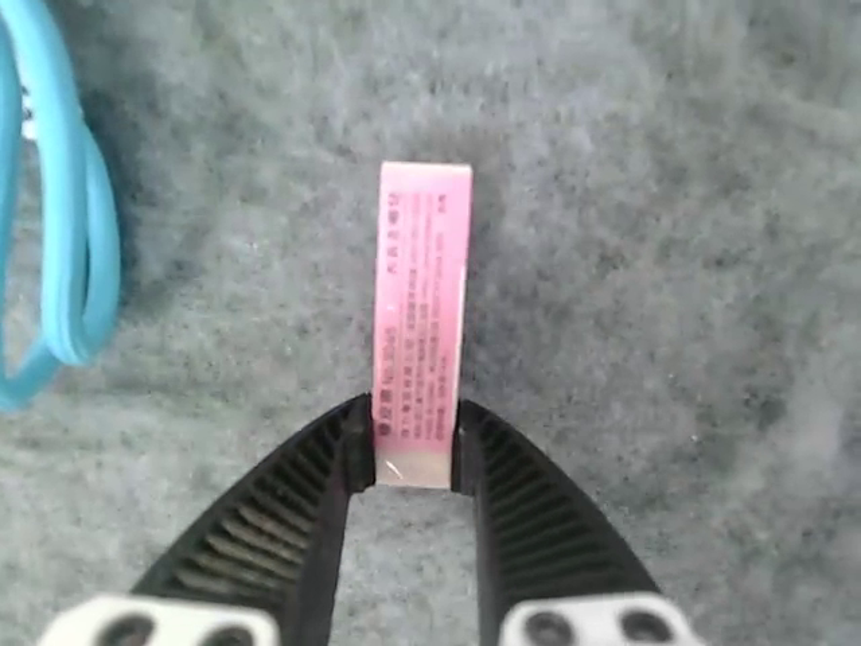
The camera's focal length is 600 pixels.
From end to end, how long is the pink eraser? Around 6.2 centimeters.
Edge to edge, how wide is the pink eraser? Around 1.7 centimeters.
